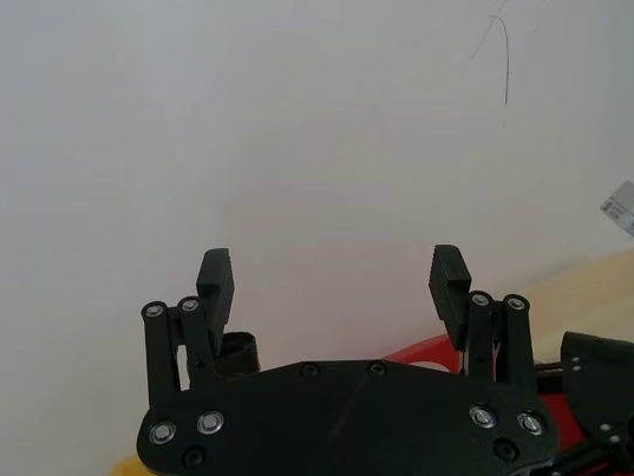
Depth estimate for the spot at (x=414, y=128), please.
Answer:
approx. 19.8 inches
Depth estimate for the spot at (x=18, y=439), please.
Answer:
approx. 14.1 inches
Depth estimate for the spot at (x=112, y=362), please.
Answer:
approx. 15.2 inches
Depth estimate for the spot at (x=189, y=27), please.
Answer:
approx. 14.8 inches
Depth estimate for the spot at (x=246, y=455), please.
Answer:
approx. 4.0 inches
Depth estimate for the spot at (x=406, y=4), please.
Answer:
approx. 18.2 inches
I want to know how far the spot at (x=503, y=157) is from the camera.
Answer:
approx. 22.6 inches
What distance separates the spot at (x=414, y=128) from the spot at (x=246, y=455)?
Answer:
approx. 17.8 inches
